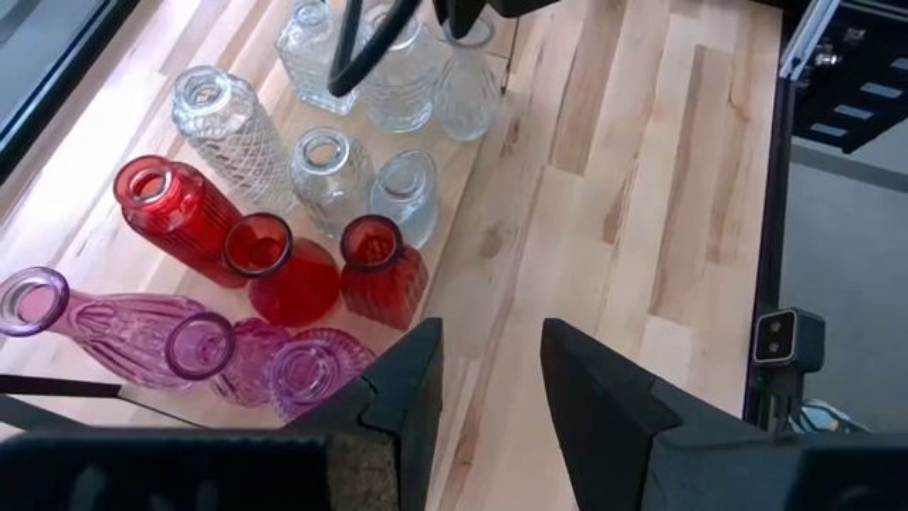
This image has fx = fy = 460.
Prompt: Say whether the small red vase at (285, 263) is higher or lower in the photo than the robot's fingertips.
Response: higher

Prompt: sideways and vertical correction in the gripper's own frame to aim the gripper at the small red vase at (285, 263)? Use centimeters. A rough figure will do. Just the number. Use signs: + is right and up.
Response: [-12, -4]

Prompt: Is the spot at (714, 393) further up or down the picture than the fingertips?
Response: down

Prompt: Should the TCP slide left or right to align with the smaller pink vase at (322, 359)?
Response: left

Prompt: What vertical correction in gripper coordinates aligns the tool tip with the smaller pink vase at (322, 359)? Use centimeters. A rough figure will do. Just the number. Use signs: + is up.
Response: -8

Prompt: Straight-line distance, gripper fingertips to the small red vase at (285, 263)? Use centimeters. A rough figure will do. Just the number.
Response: 21

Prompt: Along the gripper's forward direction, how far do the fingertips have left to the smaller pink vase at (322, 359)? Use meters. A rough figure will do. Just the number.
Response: 0.11

